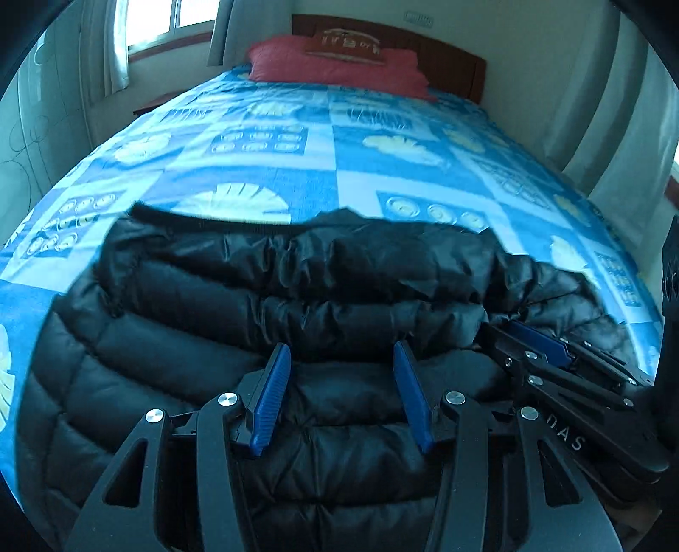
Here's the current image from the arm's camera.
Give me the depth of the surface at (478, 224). 11.7 inches
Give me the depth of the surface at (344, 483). 3.4 inches
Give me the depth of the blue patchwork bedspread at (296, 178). 11.6 inches
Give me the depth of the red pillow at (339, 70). 31.4 inches
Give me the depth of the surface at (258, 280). 5.7 inches
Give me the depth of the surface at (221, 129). 15.3 inches
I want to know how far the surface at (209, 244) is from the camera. 5.8 inches
